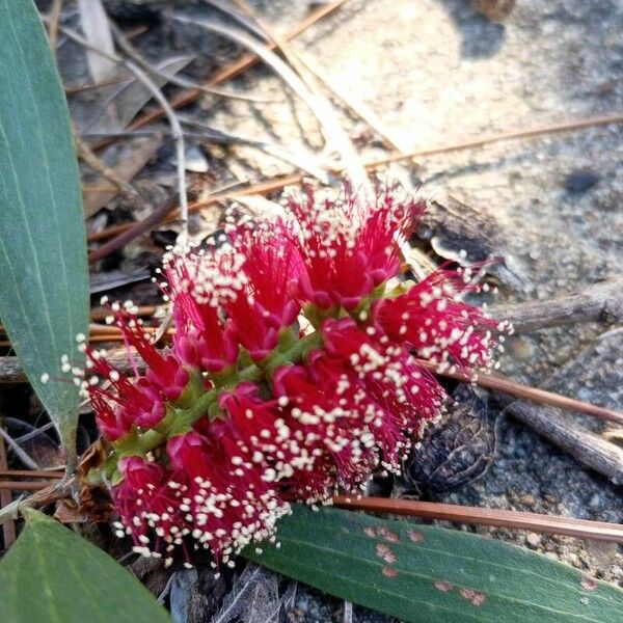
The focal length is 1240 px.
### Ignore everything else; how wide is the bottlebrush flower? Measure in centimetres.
~4.6 cm.

